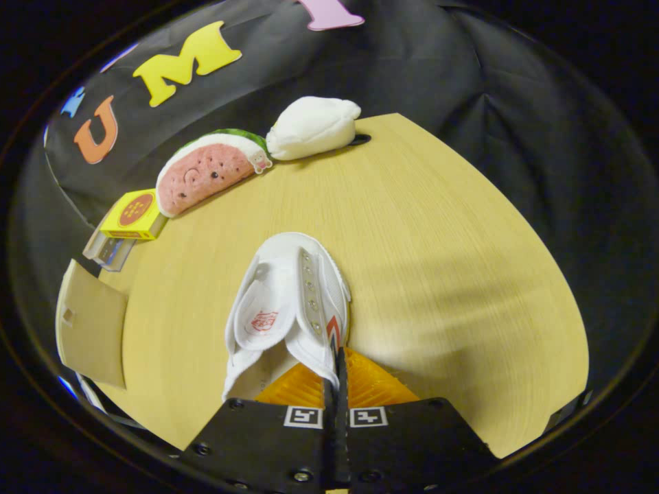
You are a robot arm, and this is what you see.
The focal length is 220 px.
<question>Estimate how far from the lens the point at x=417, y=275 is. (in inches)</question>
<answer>Approximately 7.0in.</answer>
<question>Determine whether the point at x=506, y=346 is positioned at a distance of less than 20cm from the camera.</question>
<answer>yes</answer>
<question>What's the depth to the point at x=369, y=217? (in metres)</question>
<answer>0.244m or so.</answer>
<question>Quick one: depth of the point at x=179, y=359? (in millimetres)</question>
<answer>It's 184mm away.</answer>
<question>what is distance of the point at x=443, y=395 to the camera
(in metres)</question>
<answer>0.103m from the camera.</answer>
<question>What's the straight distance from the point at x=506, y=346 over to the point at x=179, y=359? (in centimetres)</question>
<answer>Around 33.4cm.</answer>
